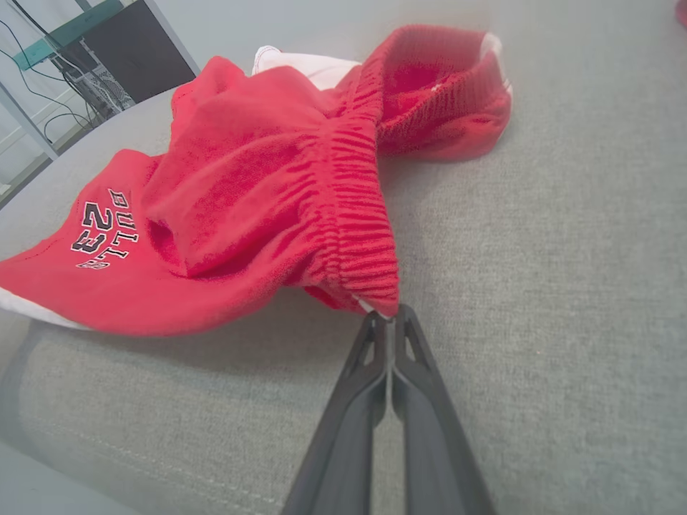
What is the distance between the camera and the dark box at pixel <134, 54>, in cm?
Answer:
137.1 centimetres
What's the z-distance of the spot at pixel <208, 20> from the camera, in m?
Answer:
0.832 metres
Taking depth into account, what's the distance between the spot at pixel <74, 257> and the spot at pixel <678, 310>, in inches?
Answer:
12.1 inches
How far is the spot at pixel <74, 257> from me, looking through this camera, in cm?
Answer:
23.8 centimetres
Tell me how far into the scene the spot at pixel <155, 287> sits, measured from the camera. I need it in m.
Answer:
0.184 metres
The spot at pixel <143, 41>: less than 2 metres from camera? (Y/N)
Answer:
Y
